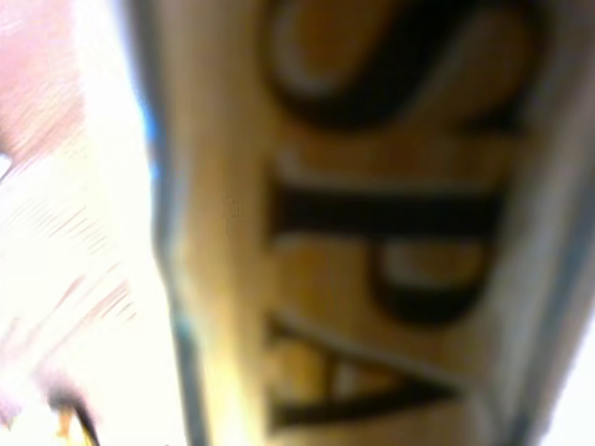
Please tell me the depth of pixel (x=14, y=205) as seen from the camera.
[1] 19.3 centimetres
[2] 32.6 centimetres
2
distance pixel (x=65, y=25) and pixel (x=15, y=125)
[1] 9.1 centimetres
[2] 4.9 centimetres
1
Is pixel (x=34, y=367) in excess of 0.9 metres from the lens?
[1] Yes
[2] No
2
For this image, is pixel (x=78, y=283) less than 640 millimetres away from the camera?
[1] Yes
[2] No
1
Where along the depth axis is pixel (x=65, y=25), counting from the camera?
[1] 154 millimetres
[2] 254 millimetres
2
